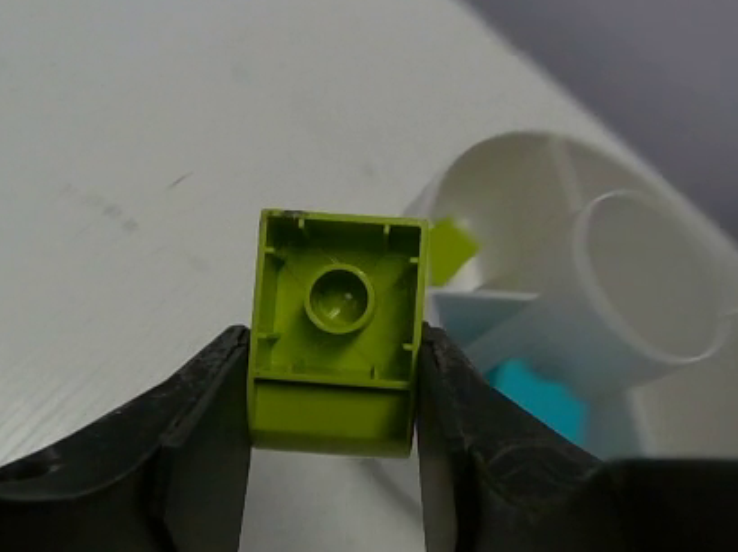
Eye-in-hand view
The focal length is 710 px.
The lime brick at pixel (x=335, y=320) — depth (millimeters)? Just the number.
136

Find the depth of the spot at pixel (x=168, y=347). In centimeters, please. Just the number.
27.7

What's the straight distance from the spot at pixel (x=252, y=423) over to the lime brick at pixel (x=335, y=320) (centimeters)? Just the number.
2.5

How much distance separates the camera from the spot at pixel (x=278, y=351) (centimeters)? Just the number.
13.6

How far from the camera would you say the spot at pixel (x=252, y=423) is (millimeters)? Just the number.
132

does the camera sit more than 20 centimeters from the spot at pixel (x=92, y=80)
Yes.

